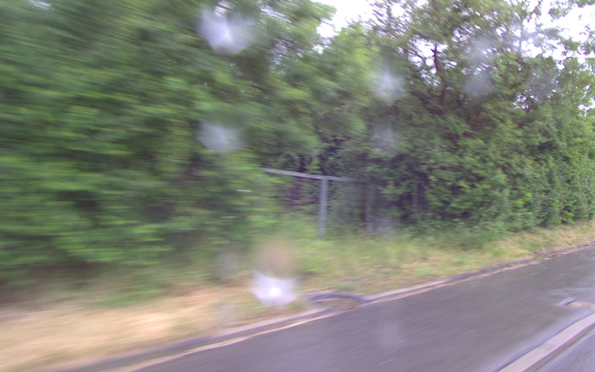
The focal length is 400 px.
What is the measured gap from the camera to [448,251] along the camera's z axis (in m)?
9.30

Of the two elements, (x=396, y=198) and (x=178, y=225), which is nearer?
(x=178, y=225)

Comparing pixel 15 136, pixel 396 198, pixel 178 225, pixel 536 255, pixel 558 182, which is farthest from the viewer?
pixel 558 182

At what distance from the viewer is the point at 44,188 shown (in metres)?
3.97

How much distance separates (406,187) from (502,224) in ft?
10.3

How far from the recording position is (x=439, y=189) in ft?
36.0

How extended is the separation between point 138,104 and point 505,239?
8951mm

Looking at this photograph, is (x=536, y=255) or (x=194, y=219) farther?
(x=536, y=255)

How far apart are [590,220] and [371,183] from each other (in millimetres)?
9228

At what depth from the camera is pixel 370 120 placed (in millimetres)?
12733

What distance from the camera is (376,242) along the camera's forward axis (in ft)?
31.0

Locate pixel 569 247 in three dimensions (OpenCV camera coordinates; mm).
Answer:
(7596, 1635, 10633)

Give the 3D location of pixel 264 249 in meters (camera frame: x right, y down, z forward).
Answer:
(-0.54, 1.03, 6.71)

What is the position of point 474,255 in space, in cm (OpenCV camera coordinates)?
(404, 153, 879)

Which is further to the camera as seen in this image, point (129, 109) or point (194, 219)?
point (194, 219)

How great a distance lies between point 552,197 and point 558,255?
234 centimetres

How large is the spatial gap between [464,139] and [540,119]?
2733mm

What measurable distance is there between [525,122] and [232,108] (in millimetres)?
11145

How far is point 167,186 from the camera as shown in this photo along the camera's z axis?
526 centimetres

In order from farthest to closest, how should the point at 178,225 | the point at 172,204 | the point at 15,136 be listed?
the point at 172,204 > the point at 178,225 > the point at 15,136

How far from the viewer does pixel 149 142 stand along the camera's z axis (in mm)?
5468

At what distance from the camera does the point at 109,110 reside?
480 cm

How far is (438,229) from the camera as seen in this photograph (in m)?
10.5
